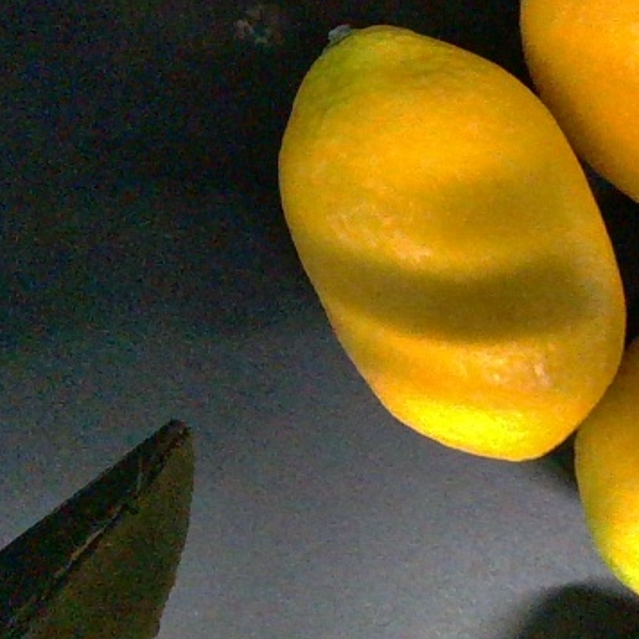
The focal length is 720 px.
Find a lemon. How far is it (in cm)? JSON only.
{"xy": [455, 237], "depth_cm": 11.3}
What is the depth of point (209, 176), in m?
0.156
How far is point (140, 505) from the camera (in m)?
0.082
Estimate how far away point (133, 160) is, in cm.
15.4
